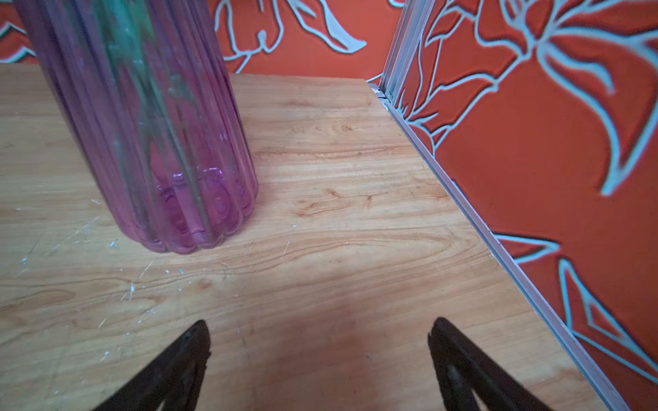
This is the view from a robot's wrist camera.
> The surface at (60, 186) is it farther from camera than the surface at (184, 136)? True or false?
True.
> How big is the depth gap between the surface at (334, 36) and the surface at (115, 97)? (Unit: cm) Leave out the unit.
29.5
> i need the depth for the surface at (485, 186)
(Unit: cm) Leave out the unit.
31.6
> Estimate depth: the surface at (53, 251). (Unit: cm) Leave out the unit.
16.9
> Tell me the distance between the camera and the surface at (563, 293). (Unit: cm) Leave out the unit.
24.4
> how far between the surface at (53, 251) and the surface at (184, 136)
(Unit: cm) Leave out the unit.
14.5
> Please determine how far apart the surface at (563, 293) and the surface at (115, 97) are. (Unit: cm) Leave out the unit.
40.3
